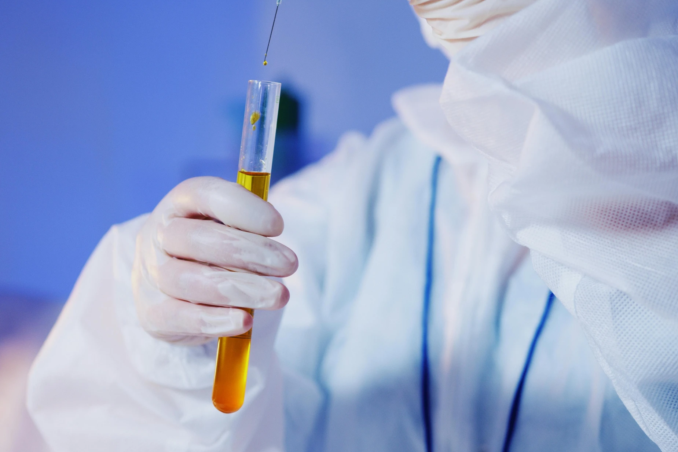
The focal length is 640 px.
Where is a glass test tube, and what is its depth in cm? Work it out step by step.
Position in the image: (258, 187)
Endpoints: (227, 412), (264, 83)
Span in pixels = sqrt((264 - 227)^2 + (412 - 83)^2) = 331 px
Real span ≈ 18.0 cm
Distance = focal length * real span / span in pixels = 640 * 18.0 / 331 = 34.8 cm
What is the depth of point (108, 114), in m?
0.635
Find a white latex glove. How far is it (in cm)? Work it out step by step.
Position in the image: (208, 261)
Endpoints: (154, 335), (255, 195)
Span in pixels = sqrt((255 - 154)^2 + (335 - 195)^2) = 173 px
Real span ≈ 9.5 cm
Distance = focal length * real span / span in pixels = 640 * 9.5 / 173 = 35.1 cm
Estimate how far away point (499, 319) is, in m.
0.480
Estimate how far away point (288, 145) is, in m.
0.794
